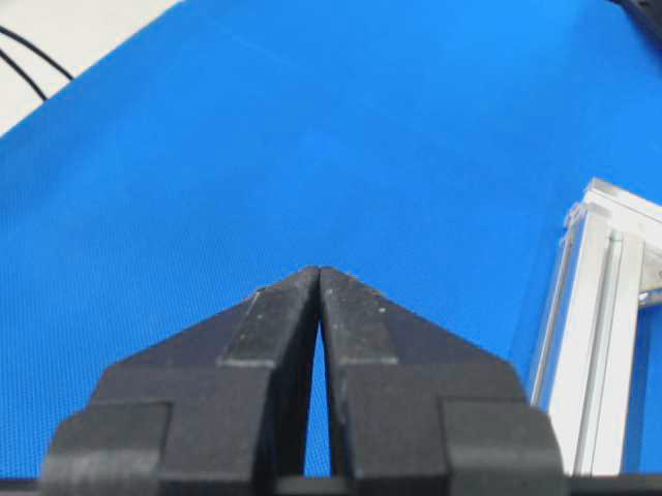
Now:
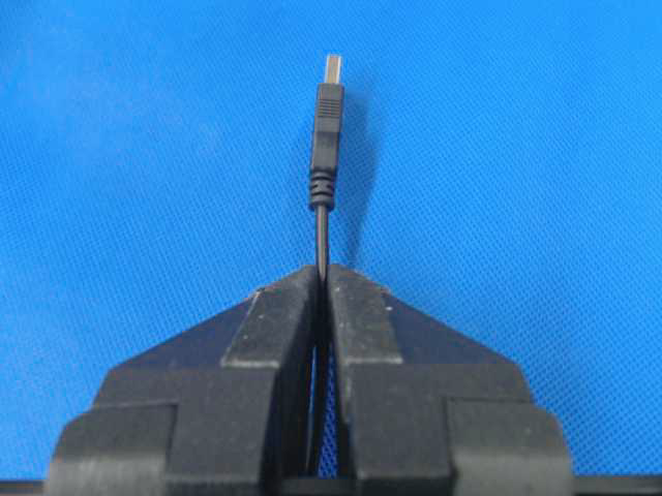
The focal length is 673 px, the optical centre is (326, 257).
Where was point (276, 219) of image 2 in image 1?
hidden
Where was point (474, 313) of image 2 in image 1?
out of view
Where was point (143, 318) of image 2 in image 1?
hidden
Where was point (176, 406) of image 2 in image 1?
on the gripper
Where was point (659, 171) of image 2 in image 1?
hidden
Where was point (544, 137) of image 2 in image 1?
hidden
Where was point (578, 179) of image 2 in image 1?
hidden
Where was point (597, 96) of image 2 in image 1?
hidden
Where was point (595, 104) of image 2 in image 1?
hidden
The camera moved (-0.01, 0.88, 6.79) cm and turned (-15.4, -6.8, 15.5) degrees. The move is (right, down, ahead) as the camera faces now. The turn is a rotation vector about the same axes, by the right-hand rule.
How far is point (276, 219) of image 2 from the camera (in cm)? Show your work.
Match in image 1: hidden, so can't triangulate
Estimated depth ≈ 18.2 cm
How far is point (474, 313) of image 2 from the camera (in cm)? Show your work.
Match in image 1: out of view, so can't triangulate
Estimated depth ≈ 16.9 cm
